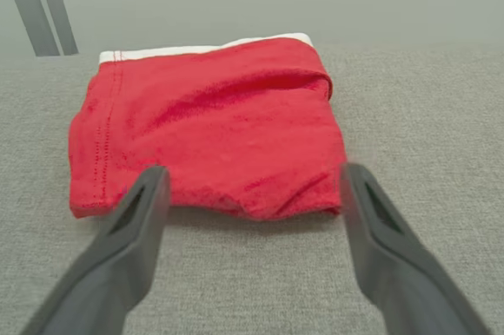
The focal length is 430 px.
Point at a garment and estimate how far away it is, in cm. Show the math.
Pixel: (208, 111)
Endpoints: (68, 147), (335, 122)
Size in pixels = √((335 − 68)² + (147 − 122)²) = 268 px
Actual size ≈ 15.7 cm
Distance from the camera = focal length × actual size / size in pixels = 430 × 15.7 / 268 = 25.2 cm
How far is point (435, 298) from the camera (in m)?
0.07
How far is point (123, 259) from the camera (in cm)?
8.0
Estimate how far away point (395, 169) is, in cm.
26.3
